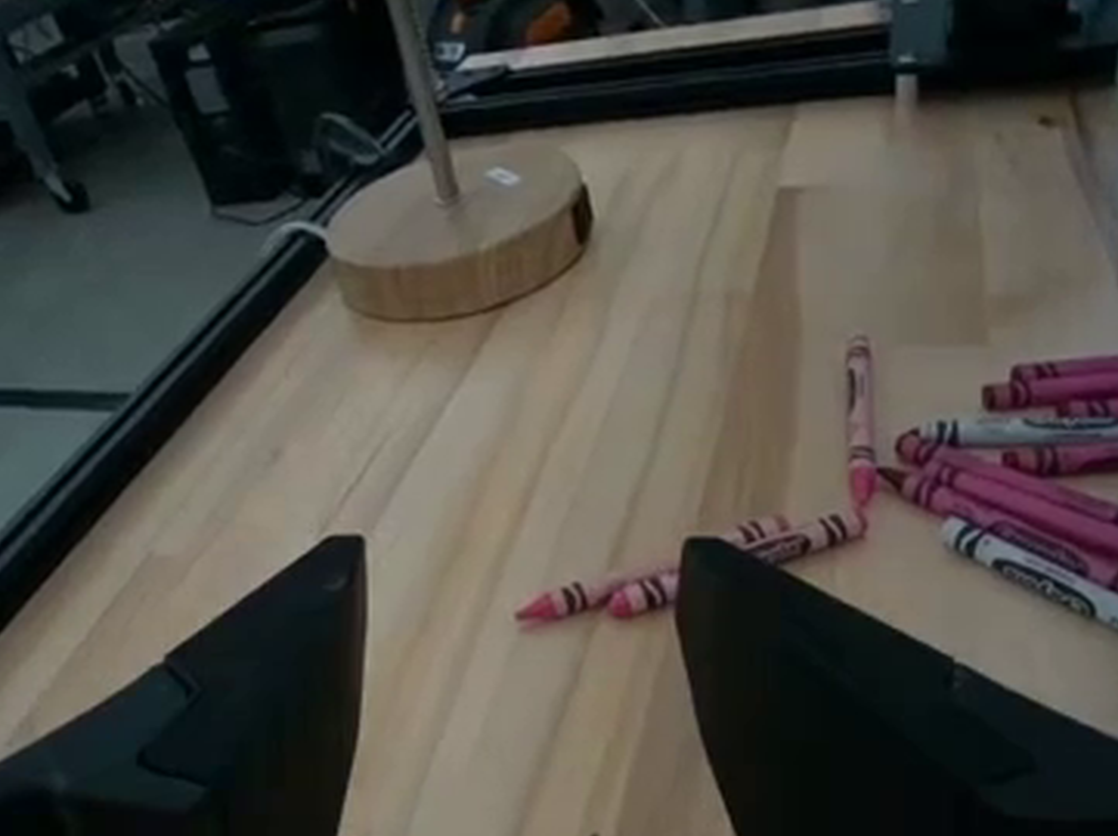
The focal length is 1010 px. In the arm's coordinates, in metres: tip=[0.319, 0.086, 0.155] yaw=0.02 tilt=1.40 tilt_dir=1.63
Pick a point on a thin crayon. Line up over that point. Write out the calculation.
Thin crayon: at (980, 546)
Spot straight below the gripper: below the picture
Offset right in the picture ≈ 0.118 m
Offset up in the picture ≈ 0.151 m
Picture right, in the arm's axes = (cos(yaw), sin(yaw)) = (cos(0.02), sin(0.02)) = (1.000, 0.020)
Picture up, in the arm's axes = (-sin(yaw), cos(yaw)) = (-0.020, 1.000)
Move = offset right · picture right + offset up · picture up = 0.118 · (1.000, 0.020) + 0.151 · (-0.020, 1.000) = (0.115, 0.153) m
New position = tip + move = (0.319, 0.086) + (0.115, 0.153) = (0.434, 0.239) m
Length of the move = √(0.115² + 0.153²) = 0.191 m
Already lined up (within 0.02 m)? 0.191 ≥ 0.02, so no
